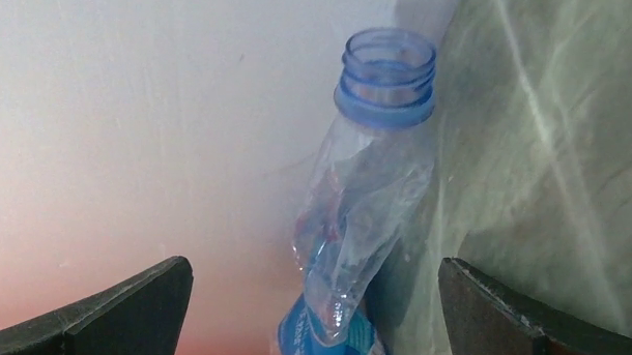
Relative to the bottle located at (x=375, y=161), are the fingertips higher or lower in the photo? lower
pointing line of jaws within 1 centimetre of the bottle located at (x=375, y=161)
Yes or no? no
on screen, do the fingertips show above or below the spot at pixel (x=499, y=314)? above
